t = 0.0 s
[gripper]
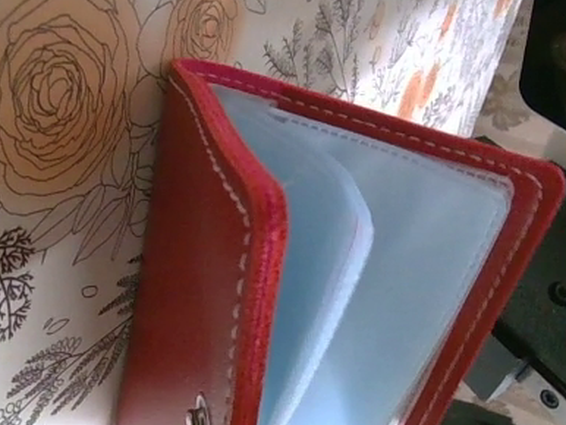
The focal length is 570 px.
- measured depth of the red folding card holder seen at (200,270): 3.7 in
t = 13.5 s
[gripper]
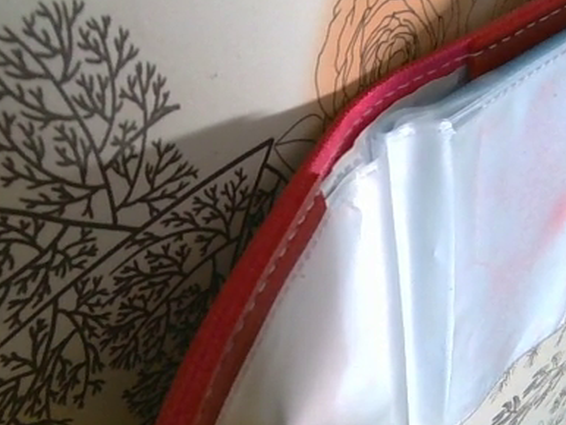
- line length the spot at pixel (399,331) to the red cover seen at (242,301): 1.9 in
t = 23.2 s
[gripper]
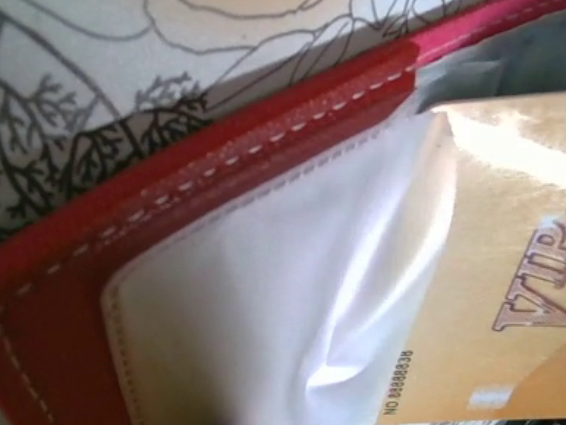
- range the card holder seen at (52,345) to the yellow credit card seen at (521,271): 3.0 in
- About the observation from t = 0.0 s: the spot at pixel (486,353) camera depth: 7.0 in
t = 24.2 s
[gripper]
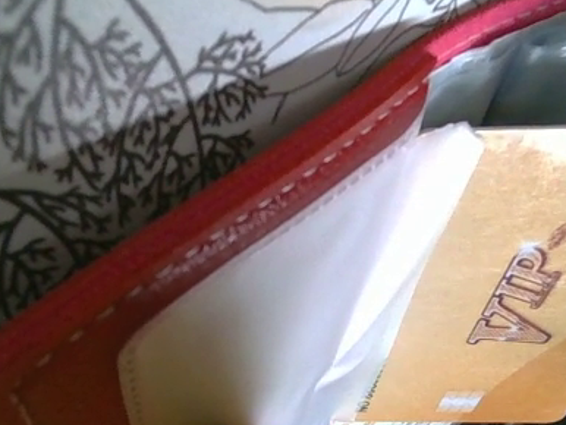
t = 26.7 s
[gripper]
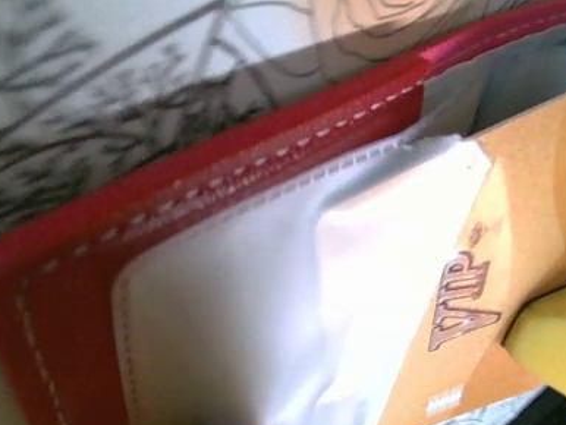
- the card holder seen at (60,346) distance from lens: 2.2 in
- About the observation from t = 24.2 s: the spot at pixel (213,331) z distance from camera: 2.4 in
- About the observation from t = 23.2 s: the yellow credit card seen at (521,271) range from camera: 3.9 in
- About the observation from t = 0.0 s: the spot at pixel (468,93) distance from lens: 20.5 in
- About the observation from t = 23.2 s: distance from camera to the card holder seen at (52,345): 2.2 in
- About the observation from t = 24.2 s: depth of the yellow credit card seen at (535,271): 3.8 in
